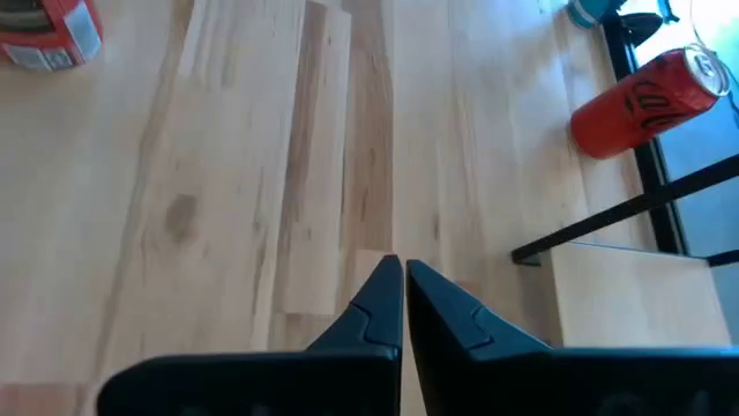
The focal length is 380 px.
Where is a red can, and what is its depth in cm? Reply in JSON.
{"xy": [671, 91], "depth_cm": 32.3}
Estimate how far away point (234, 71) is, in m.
0.30
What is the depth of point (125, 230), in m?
0.23
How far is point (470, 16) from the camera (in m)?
0.42
